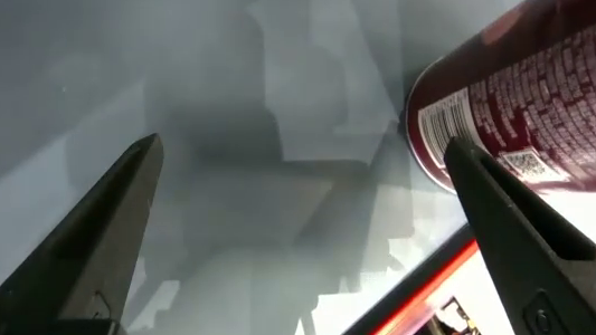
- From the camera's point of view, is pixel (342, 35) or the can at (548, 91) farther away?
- Pixel (342, 35).
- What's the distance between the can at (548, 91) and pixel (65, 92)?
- ~0.18 m.
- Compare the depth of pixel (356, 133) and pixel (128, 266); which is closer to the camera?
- Pixel (128, 266).
